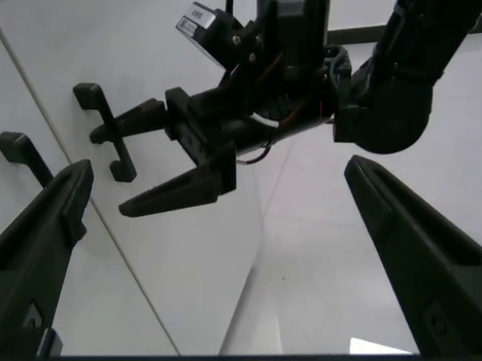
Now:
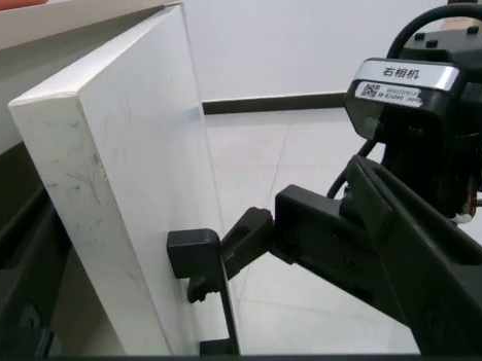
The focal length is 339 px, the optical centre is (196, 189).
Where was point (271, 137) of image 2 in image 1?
hidden
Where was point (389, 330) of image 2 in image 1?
hidden
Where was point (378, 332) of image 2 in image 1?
hidden
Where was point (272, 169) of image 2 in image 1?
hidden
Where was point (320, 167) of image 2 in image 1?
hidden
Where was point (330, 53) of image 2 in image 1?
out of view
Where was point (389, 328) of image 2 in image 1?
hidden
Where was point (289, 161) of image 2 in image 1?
hidden
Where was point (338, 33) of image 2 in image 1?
out of view
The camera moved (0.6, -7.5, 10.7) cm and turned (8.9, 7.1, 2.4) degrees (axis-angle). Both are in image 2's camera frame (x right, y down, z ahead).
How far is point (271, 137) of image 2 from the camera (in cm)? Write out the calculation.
In image 1: hidden, so can't triangulate
Depth by eye ≈ 161.8 cm
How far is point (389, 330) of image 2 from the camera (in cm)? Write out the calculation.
In image 1: hidden, so can't triangulate
Depth by eye ≈ 77.0 cm
